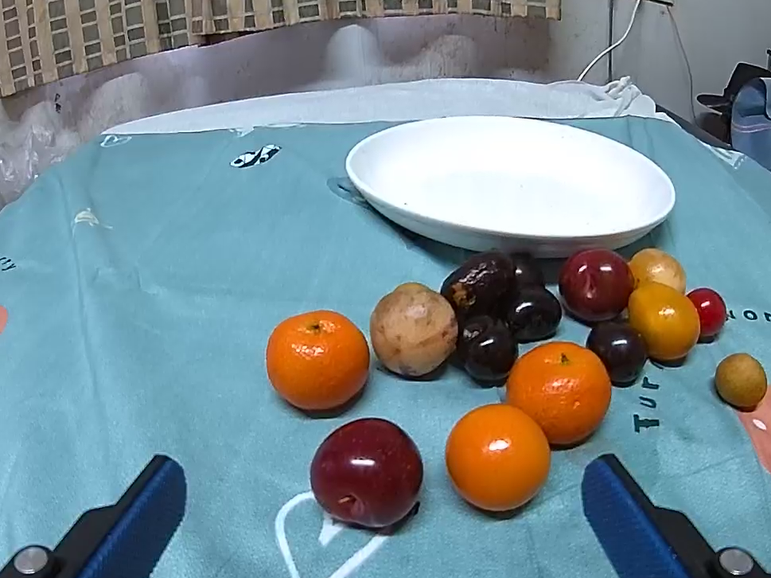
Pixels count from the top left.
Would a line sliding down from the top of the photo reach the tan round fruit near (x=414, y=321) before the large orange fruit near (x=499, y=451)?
yes
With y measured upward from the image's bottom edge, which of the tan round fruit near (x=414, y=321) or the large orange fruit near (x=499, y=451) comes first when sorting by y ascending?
the large orange fruit
